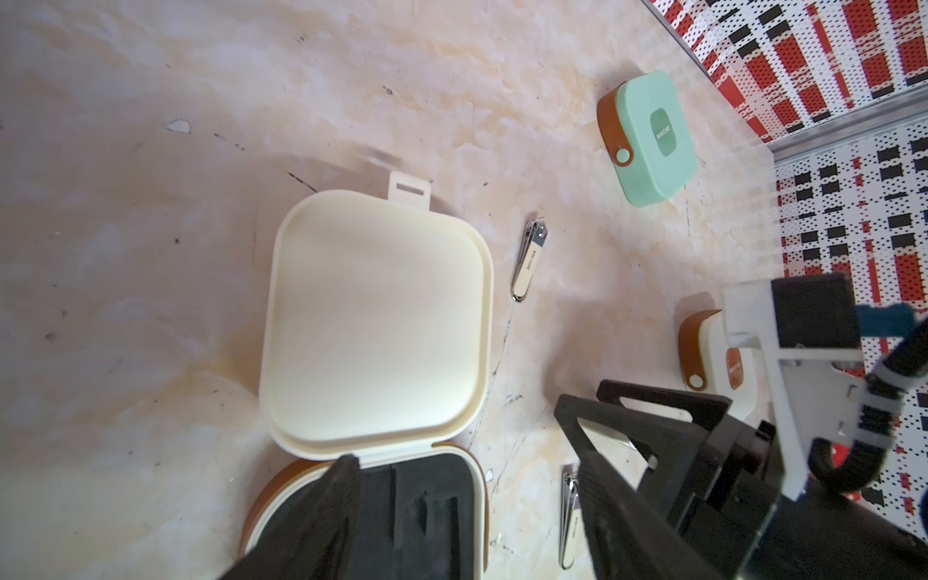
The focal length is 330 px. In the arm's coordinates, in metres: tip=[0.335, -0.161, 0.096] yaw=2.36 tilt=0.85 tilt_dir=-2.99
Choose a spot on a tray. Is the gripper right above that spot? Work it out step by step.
Tray: pixel (422, 507)
Where the gripper would land: (386, 427)
Offset right in the picture ≈ 0.021 m
Offset up in the picture ≈ -0.037 m
Picture right, in the arm's axes = (cos(yaw), sin(yaw)) = (cos(2.36), sin(2.36)) = (-0.710, 0.704)
Picture up, in the arm's axes = (-sin(yaw), cos(yaw)) = (-0.704, -0.710)
Move = offset right · picture right + offset up · picture up = 0.021 · (-0.710, 0.704) + (-0.037) · (-0.704, -0.710) = (0.011, 0.041) m
Goal = tip + move = (0.335, -0.161) + (0.011, 0.041) = (0.346, -0.120) m
Distance to move = √(0.011² + 0.041²) = 0.042 m
Lined up (within 0.02 m)? 0.042 ≥ 0.02, so no
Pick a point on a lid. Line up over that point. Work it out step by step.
Lid: pixel (377, 331)
Where the gripper would land: (386, 427)
Offset right in the picture ≈ -0.008 m
Offset up in the picture ≈ 0.040 m
Picture right, in the arm's axes = (cos(yaw), sin(yaw)) = (cos(2.36), sin(2.36)) = (-0.710, 0.704)
Picture up, in the arm's axes = (-sin(yaw), cos(yaw)) = (-0.704, -0.710)
Move = offset right · picture right + offset up · picture up = -0.008 · (-0.710, 0.704) + 0.040 · (-0.704, -0.710) = (-0.022, -0.034) m
Goal = tip + move = (0.335, -0.161) + (-0.022, -0.034) = (0.313, -0.195) m
Distance to move = √((-0.022)² + (-0.034)²) = 0.040 m
Lined up before the move (within 0.02 m)? 0.040 ≥ 0.02, so no
